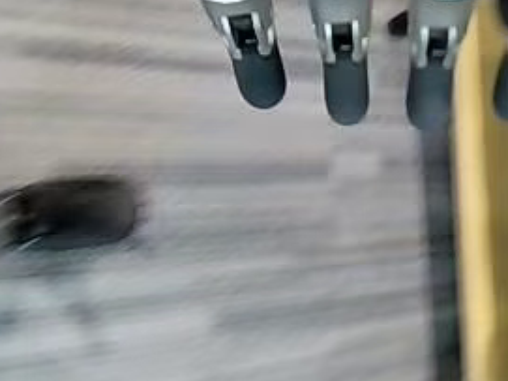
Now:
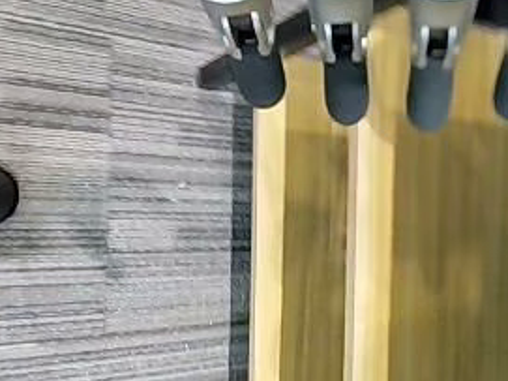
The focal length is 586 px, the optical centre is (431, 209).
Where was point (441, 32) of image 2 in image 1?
on the gripper
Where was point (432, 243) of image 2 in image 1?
out of view
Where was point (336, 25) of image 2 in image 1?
on the gripper
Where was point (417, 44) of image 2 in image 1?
on the gripper
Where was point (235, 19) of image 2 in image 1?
on the gripper
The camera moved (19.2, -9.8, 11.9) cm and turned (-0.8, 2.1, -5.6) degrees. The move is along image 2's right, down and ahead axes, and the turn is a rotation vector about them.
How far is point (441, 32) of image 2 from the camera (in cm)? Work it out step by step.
In image 1: it moves with the camera, so can't triangulate
Depth ≈ 13.8 cm
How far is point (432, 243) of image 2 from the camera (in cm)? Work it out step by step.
In image 1: out of view, so can't triangulate
Depth ≈ 49.4 cm
